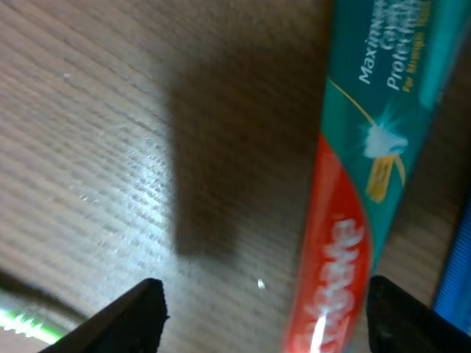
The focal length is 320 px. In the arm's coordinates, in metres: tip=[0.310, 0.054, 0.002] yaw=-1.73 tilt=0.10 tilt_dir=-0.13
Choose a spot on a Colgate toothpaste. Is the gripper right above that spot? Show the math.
Colgate toothpaste: pixel (397, 36)
Where the gripper would land: (257, 264)
Gap right in the image ≈ 0.030 m
Gap up in the image ≈ 0.070 m
Image right, in the arm's axes = (cos(yaw), sin(yaw)) = (cos(-1.73), sin(-1.73)) = (-0.159, -0.987)
Image up, in the arm's axes = (-sin(yaw), cos(yaw)) = (0.987, -0.159)
Move = gap right × image right + gap up × image up = 0.030 × (-0.159, -0.987) + 0.070 × (0.987, -0.159) = (0.064, -0.041) m
New position = tip + move = (0.310, 0.054) + (0.064, -0.041) = (0.374, 0.013) m
Distance to move = √(0.064² + (-0.041)²) = 0.076 m
Lined up (within 0.02 m)? 0.076 ≥ 0.02, so no
